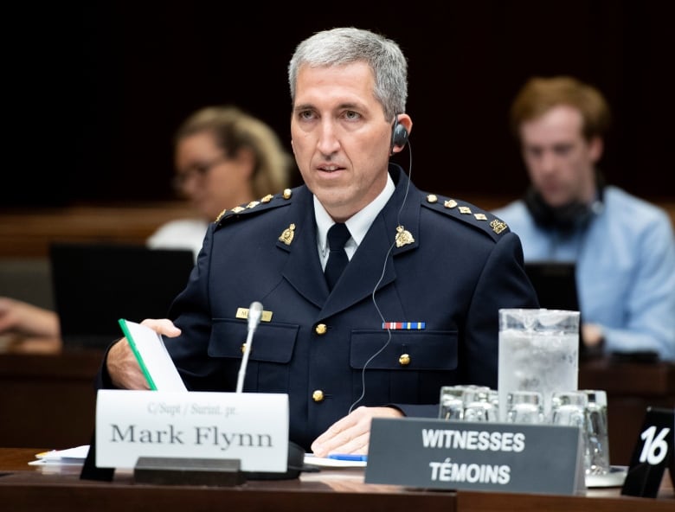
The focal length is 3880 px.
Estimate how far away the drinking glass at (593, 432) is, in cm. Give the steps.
Endpoints: (594, 390), (599, 475)
Real span ≈ 12.4 cm
Apparent span = sqrt((599 - 594)^2 + (475 - 390)^2) = 85 px
Depth = focal length * real span / apparent span = 3880 * 12.4 / 85 = 566.0 cm
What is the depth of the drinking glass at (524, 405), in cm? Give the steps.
Endpoints: (506, 407), (543, 407)
Real span ≈ 5.3 cm
Apparent span = 543 - 506 = 37 px
Depth = focal length * real span / apparent span = 3880 * 5.3 / 37 = 555.8 cm
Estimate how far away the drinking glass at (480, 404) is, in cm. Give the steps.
Endpoints: (480, 386), (480, 422)
Real span ≈ 5.1 cm
Apparent span = 422 - 386 = 36 px
Depth = focal length * real span / apparent span = 3880 * 5.1 / 36 = 549.7 cm
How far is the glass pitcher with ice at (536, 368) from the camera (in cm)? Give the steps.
Endpoints: (545, 309), (545, 421)
Real span ≈ 16.3 cm
Apparent span = 421 - 309 = 112 px
Depth = focal length * real span / apparent span = 3880 * 16.3 / 112 = 564.7 cm
